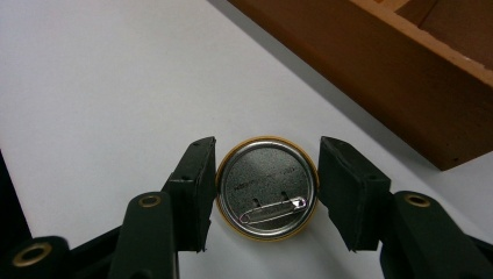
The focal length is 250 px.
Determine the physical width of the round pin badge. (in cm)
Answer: approx. 3.6 centimetres
